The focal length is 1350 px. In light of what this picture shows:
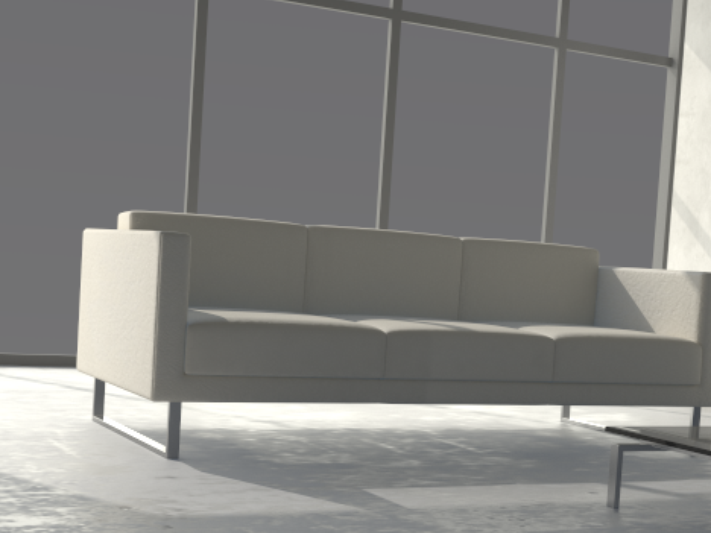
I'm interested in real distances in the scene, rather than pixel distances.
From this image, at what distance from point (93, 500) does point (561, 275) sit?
227cm

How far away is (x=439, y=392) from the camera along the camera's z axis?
12.7 feet

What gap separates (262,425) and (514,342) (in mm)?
911

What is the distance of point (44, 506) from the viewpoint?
2.83 meters

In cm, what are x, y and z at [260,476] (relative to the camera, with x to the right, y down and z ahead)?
(-23, 52, 336)

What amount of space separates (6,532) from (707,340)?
249cm

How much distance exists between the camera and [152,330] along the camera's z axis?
3.54 m

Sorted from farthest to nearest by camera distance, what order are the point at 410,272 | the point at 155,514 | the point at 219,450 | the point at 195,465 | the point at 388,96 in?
the point at 388,96
the point at 410,272
the point at 219,450
the point at 195,465
the point at 155,514

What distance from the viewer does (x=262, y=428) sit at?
428 cm

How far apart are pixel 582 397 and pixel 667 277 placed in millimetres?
625

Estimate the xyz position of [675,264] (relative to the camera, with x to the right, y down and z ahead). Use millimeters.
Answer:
(1451, -9, 6031)

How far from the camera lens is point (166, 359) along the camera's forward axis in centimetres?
353

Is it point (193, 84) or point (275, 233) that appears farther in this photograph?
point (193, 84)

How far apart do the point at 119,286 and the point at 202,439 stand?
508 mm

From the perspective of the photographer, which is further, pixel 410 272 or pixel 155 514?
pixel 410 272

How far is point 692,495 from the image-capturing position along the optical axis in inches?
134

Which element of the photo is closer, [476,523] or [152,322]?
[476,523]

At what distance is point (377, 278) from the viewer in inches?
175

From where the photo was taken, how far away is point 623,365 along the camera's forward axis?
412 cm

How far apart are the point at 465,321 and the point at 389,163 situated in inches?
84.3

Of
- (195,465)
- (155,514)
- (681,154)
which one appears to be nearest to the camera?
(155,514)

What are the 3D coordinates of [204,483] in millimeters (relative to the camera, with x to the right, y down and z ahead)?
(-356, 515, 3207)

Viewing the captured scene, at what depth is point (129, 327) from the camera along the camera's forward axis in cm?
373
